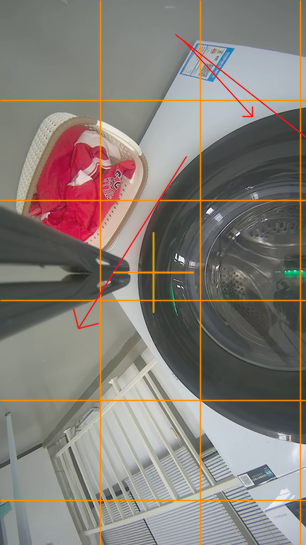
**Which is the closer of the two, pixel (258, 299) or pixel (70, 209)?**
Pixel (258, 299) is the nearer one.

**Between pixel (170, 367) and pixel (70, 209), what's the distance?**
Around 39.6cm.

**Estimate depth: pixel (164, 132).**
48.3cm.

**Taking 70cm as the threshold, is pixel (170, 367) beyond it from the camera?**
No.

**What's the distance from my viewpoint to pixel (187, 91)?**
It's 44.8cm away.

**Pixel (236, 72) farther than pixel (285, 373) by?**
It's 7.0cm deeper.

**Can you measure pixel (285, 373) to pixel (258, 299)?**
That's roughly 13.0cm.

